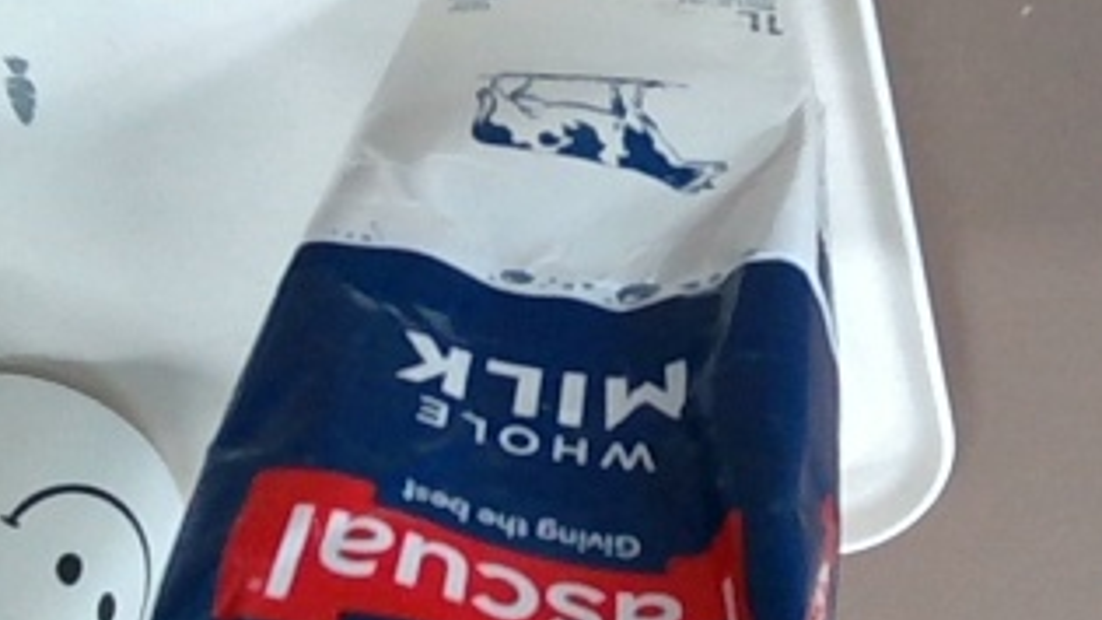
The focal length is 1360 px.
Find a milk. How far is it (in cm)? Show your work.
Location: (519, 544)
Edge pixels: (176, 548), (837, 559)
Span in pixels = sqrt((837 - 176)^2 + (559 - 548)^2) = 661 px
Actual span ≈ 6.5 cm
Distance from the camera = focal length * actual span / span in pixels = 1360 * 6.5 / 661 = 13.4 cm
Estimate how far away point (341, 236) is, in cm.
17.5
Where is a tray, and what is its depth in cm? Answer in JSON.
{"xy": [169, 89], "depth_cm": 31.4}
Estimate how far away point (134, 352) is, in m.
0.35
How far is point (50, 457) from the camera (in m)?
0.33
